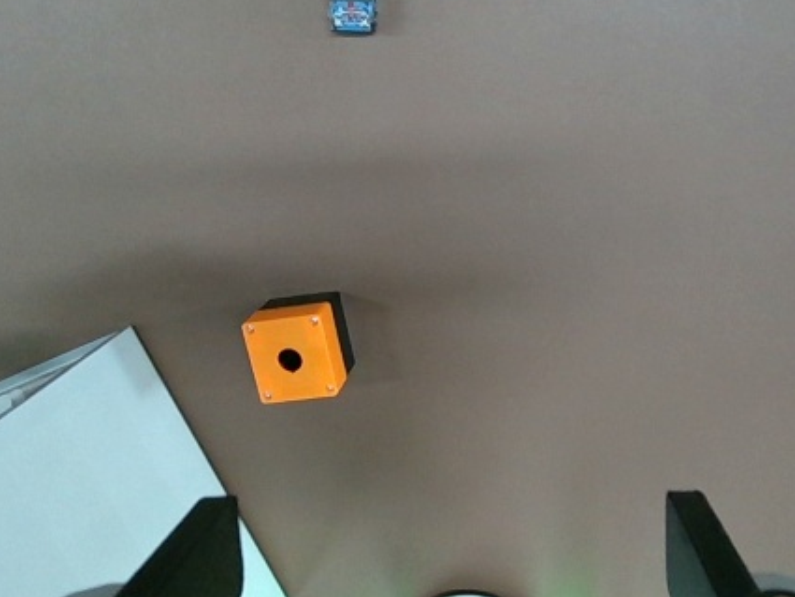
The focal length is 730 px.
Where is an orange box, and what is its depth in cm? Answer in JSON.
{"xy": [296, 341], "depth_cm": 63.0}
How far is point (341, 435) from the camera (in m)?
0.726
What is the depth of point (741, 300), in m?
0.664
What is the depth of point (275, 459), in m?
0.738
